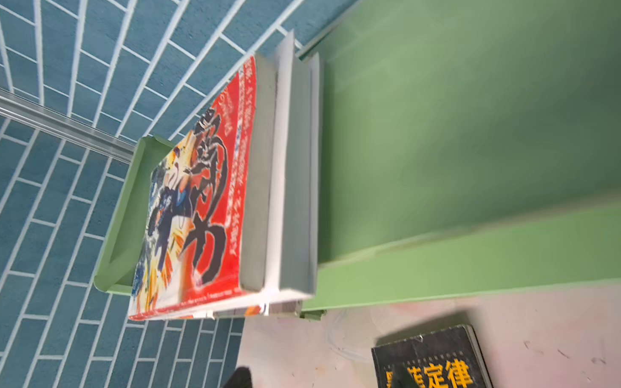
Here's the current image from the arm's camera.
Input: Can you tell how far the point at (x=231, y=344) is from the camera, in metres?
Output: 0.742 m.
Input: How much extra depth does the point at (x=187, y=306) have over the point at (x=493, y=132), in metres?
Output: 0.048 m.
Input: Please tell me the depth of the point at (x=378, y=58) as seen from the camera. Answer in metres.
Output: 0.203 m.
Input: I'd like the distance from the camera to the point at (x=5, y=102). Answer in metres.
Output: 0.542 m.
